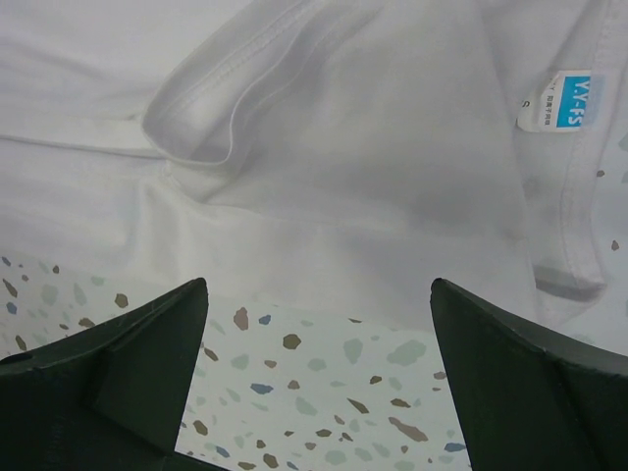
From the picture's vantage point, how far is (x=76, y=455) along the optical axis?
71 millimetres

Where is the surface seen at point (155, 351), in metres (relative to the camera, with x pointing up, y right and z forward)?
(-0.030, -0.045, 0.103)

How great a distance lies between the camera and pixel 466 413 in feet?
0.37

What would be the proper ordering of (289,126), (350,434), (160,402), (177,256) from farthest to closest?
(350,434)
(177,256)
(289,126)
(160,402)

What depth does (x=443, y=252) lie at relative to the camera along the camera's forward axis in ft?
0.69

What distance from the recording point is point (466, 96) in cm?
17.5

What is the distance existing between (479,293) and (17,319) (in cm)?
40.9

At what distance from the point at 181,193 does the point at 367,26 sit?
0.15m

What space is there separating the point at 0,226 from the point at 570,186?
1.316ft

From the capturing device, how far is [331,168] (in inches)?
8.23

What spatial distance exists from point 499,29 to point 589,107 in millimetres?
51

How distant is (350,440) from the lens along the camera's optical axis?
0.979 ft

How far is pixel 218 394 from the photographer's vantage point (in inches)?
12.70

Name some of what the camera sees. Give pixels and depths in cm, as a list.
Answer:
- neck label (568, 103): 16.5 cm

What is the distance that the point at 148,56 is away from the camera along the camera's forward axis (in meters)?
0.21

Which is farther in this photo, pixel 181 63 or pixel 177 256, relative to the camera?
pixel 177 256

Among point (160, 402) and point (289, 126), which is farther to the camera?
point (289, 126)

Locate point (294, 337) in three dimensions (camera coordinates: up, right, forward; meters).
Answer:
(-0.067, -0.019, 0.269)
